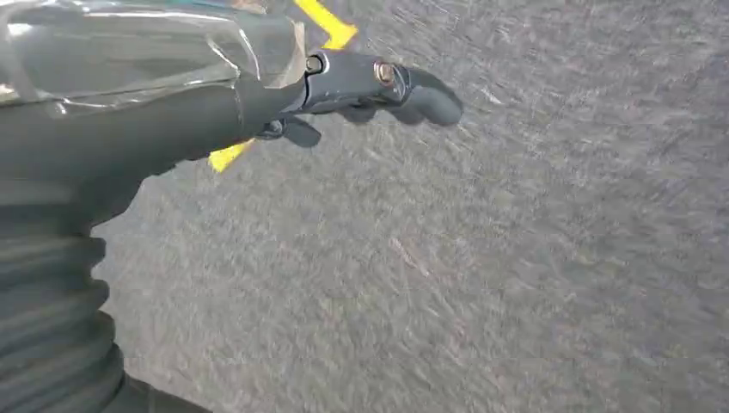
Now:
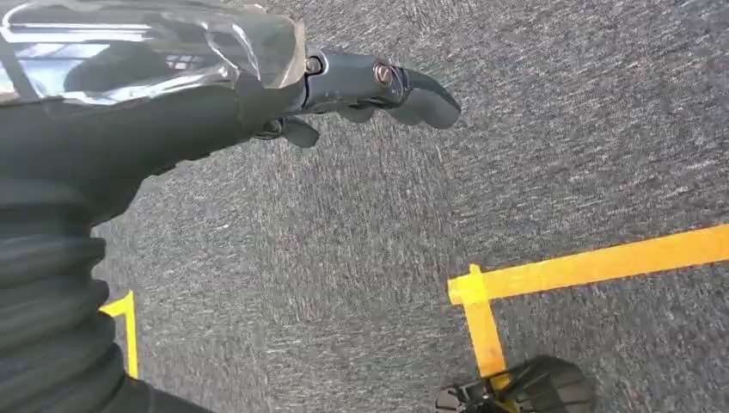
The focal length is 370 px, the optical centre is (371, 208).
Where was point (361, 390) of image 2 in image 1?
out of view
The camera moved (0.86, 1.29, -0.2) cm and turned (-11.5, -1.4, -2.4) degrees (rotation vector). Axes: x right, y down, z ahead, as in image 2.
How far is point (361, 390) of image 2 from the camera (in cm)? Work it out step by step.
Same point in image 1: out of view, so can't triangulate
Estimated depth: about 31.6 cm
